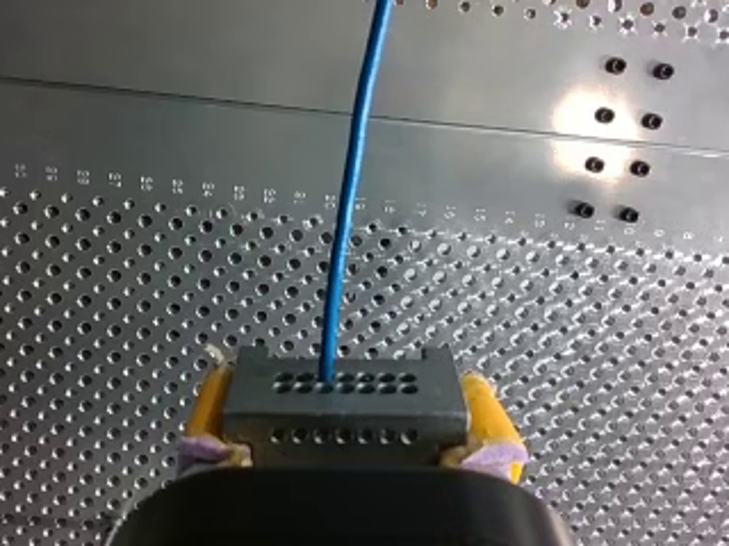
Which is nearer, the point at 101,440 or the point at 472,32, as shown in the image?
the point at 472,32

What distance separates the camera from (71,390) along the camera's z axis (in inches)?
19.02

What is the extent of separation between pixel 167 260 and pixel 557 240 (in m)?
0.261

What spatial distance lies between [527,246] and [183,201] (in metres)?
0.230

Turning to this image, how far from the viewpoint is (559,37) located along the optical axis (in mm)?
428

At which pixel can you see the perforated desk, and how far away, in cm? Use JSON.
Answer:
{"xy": [80, 283], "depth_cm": 45.7}

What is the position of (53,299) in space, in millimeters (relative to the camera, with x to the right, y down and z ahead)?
(-213, 18, 463)

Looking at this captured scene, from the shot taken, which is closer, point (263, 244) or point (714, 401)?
point (263, 244)

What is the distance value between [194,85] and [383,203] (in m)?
0.140

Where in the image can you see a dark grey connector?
[342, 399]

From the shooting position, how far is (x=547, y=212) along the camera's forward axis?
1.505ft

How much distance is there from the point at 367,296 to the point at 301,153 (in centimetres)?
10.7

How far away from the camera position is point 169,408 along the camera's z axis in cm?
49.0

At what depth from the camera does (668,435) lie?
0.511 metres

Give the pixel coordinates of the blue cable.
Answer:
[345, 201]

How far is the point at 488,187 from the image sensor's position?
452 mm

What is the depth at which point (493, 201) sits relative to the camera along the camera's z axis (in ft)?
1.493

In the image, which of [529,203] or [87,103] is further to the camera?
[529,203]

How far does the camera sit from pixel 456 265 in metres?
0.470

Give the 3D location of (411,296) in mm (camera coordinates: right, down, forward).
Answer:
(32, 16, 472)
